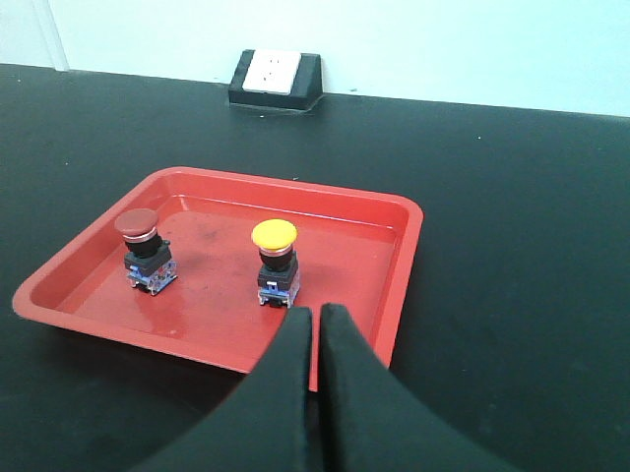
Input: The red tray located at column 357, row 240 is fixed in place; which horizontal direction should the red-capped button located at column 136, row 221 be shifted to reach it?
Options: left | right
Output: right
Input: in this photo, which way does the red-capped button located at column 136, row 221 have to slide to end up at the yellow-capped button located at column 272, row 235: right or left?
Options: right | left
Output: right
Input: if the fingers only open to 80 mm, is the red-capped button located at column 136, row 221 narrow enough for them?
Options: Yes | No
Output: Yes
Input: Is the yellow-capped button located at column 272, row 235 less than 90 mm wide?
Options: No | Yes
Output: Yes
